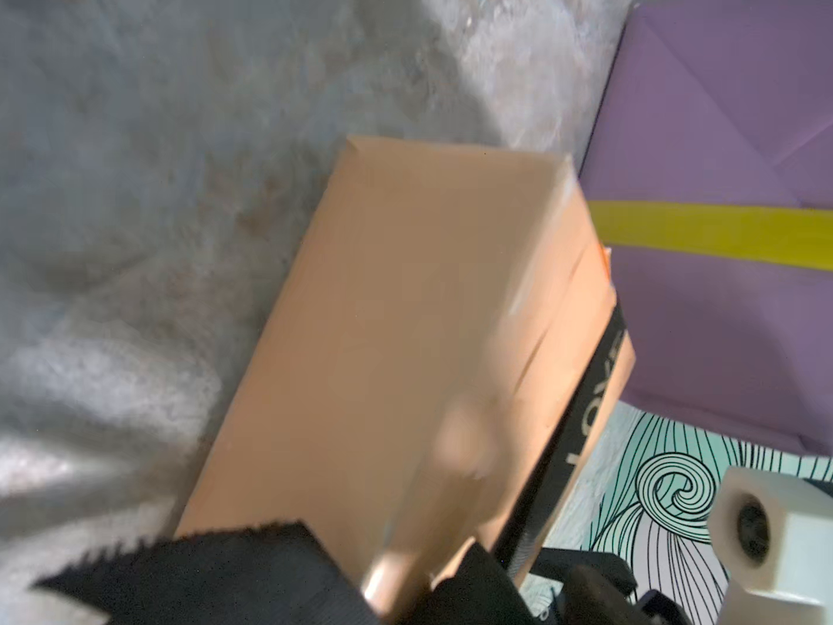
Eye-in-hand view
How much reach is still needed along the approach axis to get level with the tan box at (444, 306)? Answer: 1.4 cm forward.
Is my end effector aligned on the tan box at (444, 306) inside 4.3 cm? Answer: No
